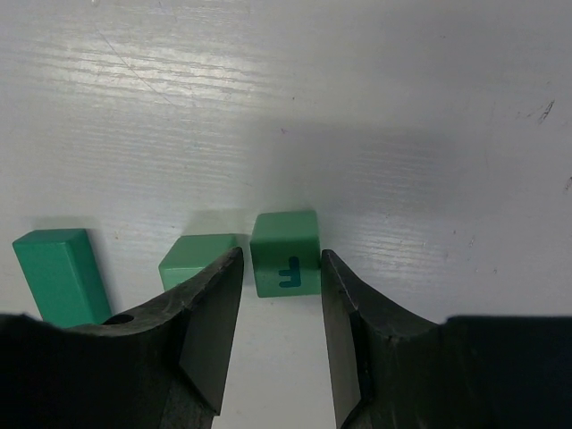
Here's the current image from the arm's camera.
If the long green block at column 56, row 258 is the target, which direction of camera turn would worsen the aim, right or left?
A: right B: left
=> A
If the notched green block at column 284, row 241 is dragged toward the long green block at column 56, row 258, which side of the notched green block at column 284, row 241 trails, left or right?
A: right B: left
=> A
